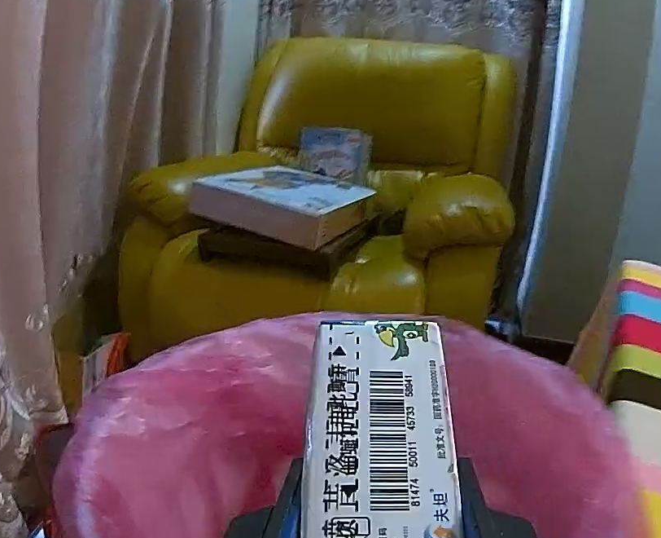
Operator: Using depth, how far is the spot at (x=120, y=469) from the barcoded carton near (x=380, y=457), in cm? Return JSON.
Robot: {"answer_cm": 14.6}
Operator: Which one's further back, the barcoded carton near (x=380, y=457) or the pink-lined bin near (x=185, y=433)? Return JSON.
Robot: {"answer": "pink-lined bin"}
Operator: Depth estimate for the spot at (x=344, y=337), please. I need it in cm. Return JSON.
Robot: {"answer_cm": 13.0}
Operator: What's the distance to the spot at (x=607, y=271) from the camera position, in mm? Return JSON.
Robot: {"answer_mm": 1523}
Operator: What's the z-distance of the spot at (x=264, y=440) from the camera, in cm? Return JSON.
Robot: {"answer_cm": 29.2}
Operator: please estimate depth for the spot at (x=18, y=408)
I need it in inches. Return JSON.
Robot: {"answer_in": 31.1}
